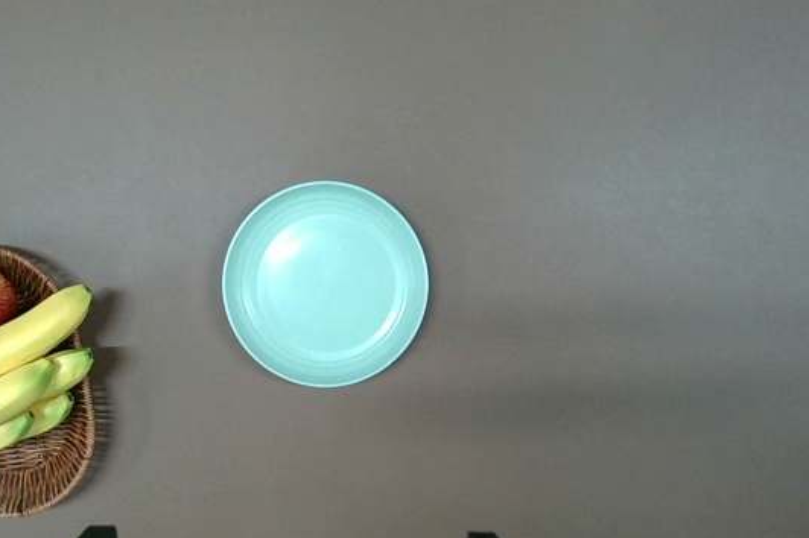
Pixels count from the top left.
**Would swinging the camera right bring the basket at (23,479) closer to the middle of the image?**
No

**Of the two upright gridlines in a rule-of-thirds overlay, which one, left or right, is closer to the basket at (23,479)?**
Left

